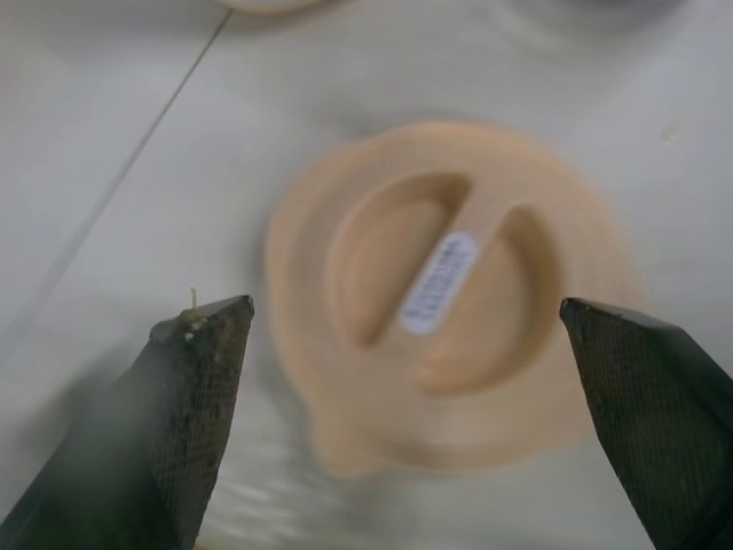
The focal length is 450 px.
Tell me how wide the round cream lid located at <428, 249> is. In inches, please. -> About 4.8 inches.
